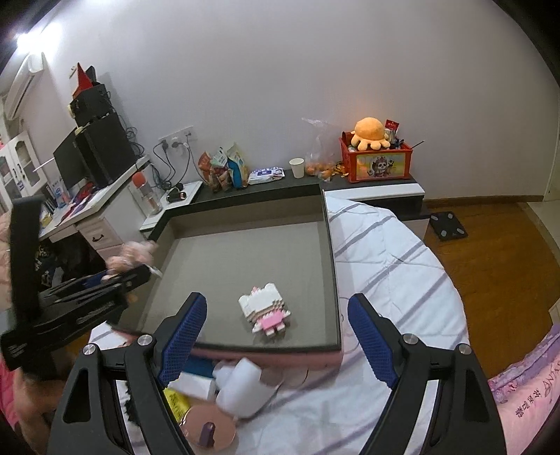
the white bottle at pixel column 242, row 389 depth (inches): 5.7
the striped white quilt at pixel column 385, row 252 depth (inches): 10.2
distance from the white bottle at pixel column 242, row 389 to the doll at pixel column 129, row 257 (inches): 6.8
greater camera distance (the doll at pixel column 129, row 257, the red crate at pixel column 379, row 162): red crate
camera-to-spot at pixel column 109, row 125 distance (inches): 31.6
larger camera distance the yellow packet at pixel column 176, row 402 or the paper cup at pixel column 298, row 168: paper cup
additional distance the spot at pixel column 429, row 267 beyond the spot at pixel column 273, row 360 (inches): 2.0
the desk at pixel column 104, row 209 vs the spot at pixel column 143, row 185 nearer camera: desk at pixel column 104, row 209
